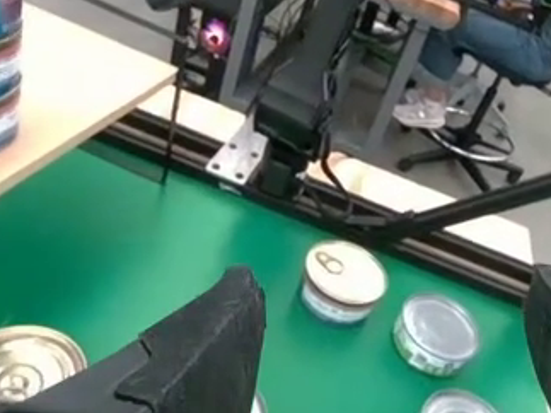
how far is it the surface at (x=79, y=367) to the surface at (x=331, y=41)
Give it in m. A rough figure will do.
It comes to 0.38 m.

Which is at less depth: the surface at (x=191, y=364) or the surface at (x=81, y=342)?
Should be the surface at (x=191, y=364).

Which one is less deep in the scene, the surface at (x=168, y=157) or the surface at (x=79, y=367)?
That would be the surface at (x=79, y=367).

